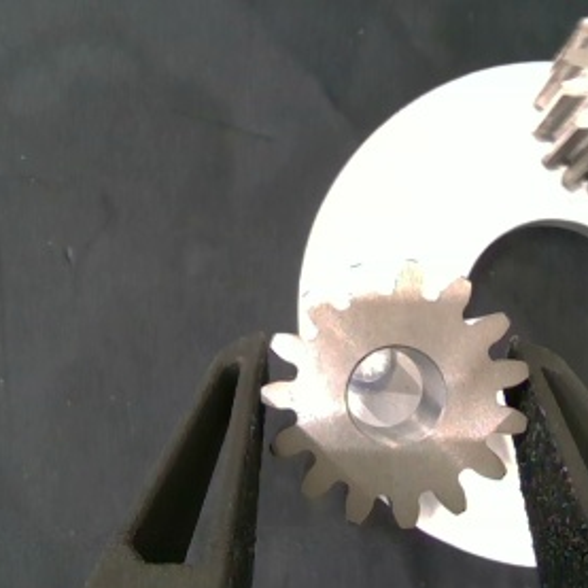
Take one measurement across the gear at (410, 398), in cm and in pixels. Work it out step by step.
True size ~ 3.5 cm
Edges: (286, 456), (494, 359)
Apparent size = sqrt((494 - 286)**2 + (456 - 359)**2) = 230 px
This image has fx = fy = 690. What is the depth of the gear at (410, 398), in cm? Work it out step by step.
Distance from the camera = focal length * true size / apparent size = 690 * 3.5 / 230 = 10.5 cm
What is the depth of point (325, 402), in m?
0.107
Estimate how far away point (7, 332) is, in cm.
19.7
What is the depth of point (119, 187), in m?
0.199
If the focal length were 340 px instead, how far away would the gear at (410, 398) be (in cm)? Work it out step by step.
Distance from the camera = focal length * true size / apparent size = 340 * 3.5 / 230 = 5.2 cm
